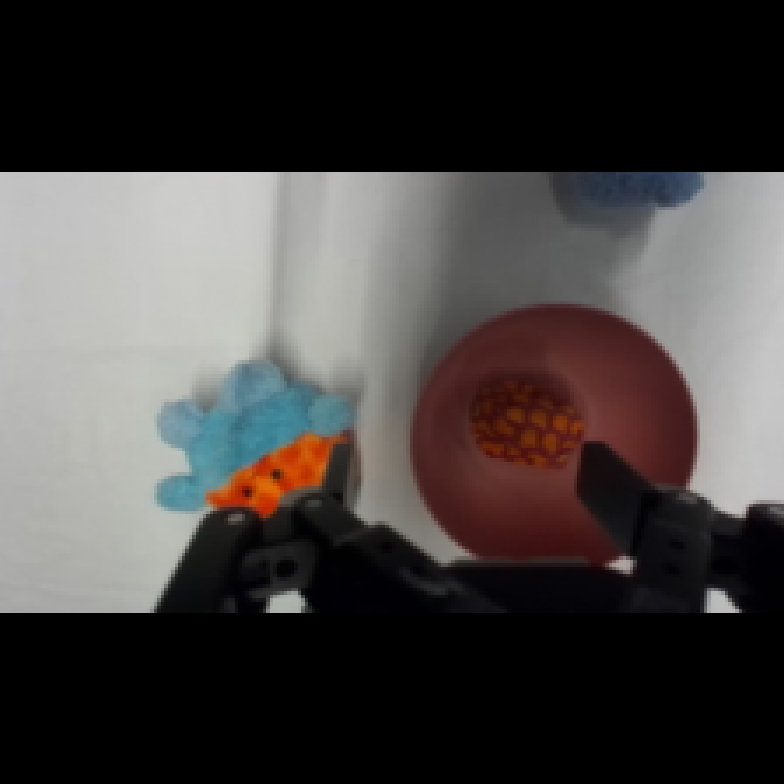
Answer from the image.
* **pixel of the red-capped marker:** no red-capped marker in view
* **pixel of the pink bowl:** (656, 376)
